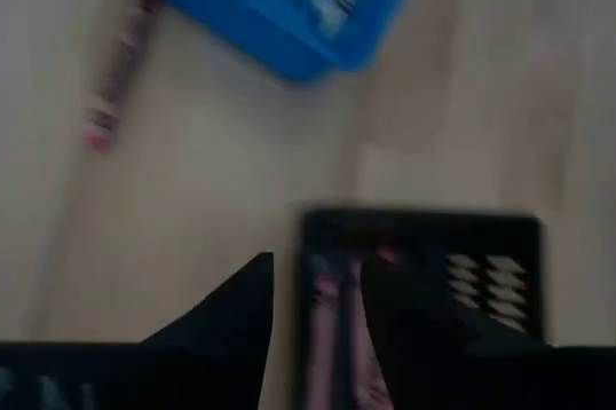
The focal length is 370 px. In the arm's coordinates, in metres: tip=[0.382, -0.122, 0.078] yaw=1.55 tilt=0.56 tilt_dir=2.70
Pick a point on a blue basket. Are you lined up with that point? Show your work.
Blue basket: pixel (267, 24)
Where the gripper would land: (267, 270)
Gap right in the picture ≈ -0.012 m
Gap up in the picture ≈ 0.096 m
Picture right, in the arm's axes = (cos(yaw), sin(yaw)) = (cos(1.55), sin(1.55)) = (0.021, 1.000)
Picture up, in the arm's axes = (-sin(yaw), cos(yaw)) = (-1.000, 0.021)
Move = gap right × picture right + gap up × picture up = -0.012 × (0.021, 1.000) + 0.096 × (-1.000, 0.021) = (-0.096, -0.010) m
Target = tip + move = (0.382, -0.122) + (-0.096, -0.010) = (0.286, -0.132) m
Distance to move = √((-0.096)² + (-0.010)²) = 0.097 m
Lined up (within 0.02 m)? 0.097 ≥ 0.02, so no
